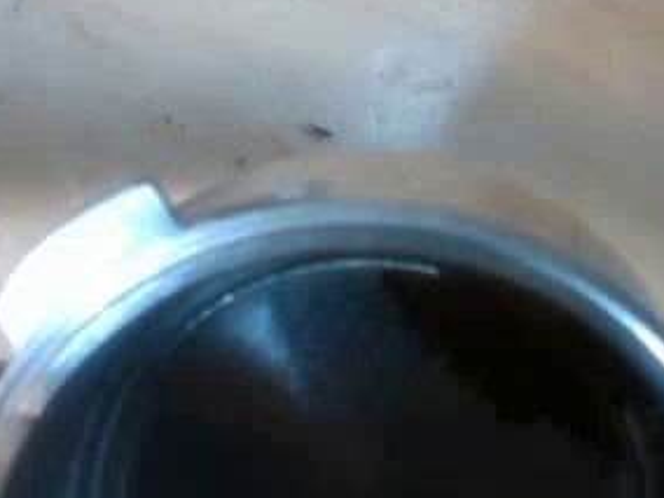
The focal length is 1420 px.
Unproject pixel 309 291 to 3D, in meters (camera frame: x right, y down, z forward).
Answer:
(-0.002, 0.003, 0.117)

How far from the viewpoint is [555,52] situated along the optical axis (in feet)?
0.715

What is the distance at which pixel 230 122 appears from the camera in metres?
0.232

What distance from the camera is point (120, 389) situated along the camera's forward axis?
0.113m

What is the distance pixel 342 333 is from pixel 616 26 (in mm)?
113

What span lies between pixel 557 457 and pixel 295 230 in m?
0.037

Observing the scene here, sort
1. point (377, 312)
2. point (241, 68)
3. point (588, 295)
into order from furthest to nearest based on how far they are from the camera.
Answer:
point (241, 68)
point (377, 312)
point (588, 295)

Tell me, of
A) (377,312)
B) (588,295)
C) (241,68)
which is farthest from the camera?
(241,68)

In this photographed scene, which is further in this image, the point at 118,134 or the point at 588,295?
the point at 118,134

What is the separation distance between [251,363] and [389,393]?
0.012 meters

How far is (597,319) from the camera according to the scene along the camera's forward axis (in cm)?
9.7

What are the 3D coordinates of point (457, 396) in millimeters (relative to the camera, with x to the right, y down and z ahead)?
(11, 13, 121)

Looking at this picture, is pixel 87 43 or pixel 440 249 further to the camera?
pixel 87 43

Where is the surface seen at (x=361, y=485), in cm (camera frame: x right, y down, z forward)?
(0.2, 2.0, 12.1)

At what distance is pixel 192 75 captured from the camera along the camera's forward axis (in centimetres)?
23.2

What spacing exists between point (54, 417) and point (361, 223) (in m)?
0.025

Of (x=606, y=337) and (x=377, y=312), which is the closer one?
(x=606, y=337)

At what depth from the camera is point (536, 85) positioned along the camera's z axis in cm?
21.9

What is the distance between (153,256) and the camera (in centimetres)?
9.7

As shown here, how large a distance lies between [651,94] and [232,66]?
0.066 m

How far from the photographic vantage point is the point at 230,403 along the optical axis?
12.1 centimetres

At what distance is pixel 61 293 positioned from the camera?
3.88 inches

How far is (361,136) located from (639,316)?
13.3cm
